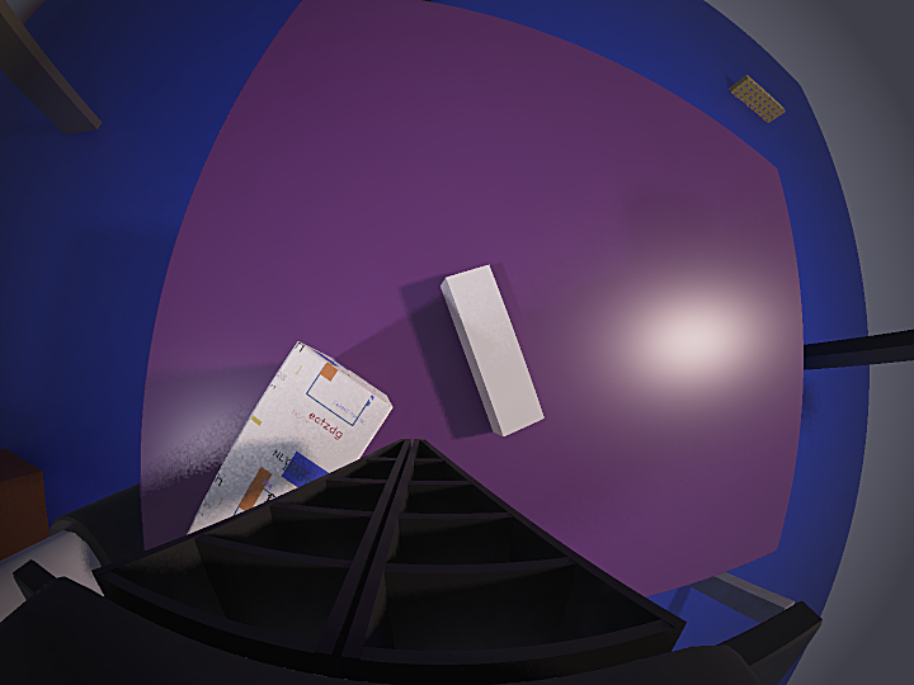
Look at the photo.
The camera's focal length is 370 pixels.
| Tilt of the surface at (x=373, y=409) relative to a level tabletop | 0 deg |
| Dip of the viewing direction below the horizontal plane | 76 deg |
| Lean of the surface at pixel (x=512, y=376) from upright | 90 deg |
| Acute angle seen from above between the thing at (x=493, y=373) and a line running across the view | 70 deg |
